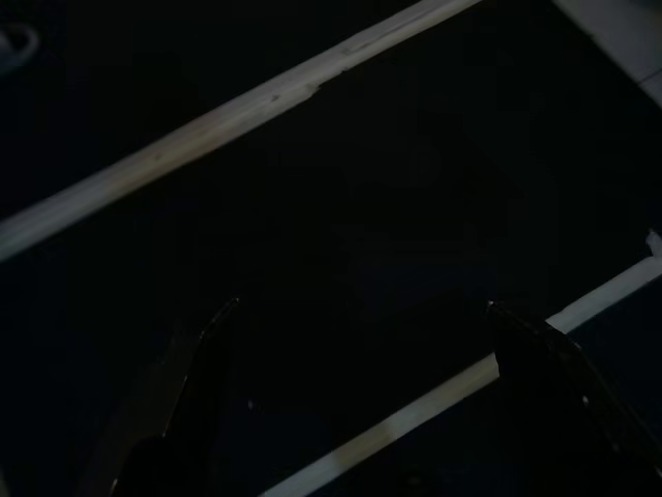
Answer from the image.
depth of pixel <612, 411>
[centimeters] Roughly is fine. Spell it out.
=> seven centimetres
depth of pixel <396, 265>
[centimeters] Roughly is fine. Spell it out.
=> forty-two centimetres
depth of pixel <392, 38>
[centimeters] Roughly is fine. Spell it out.
=> forty-nine centimetres
depth of pixel <323, 111>
[centimeters] Roughly is fine. Spell it out.
=> forty-seven centimetres
depth of pixel <577, 47>
[centimeters] Roughly is fine. Spell it out.
=> forty-nine centimetres
depth of pixel <349, 67>
[centimeters] Roughly is fine. Spell it out.
=> forty-eight centimetres
What's the z-distance of pixel <384, 123> from the camera in centimeters? Roughly is fine. Spell it out.
=> forty-seven centimetres
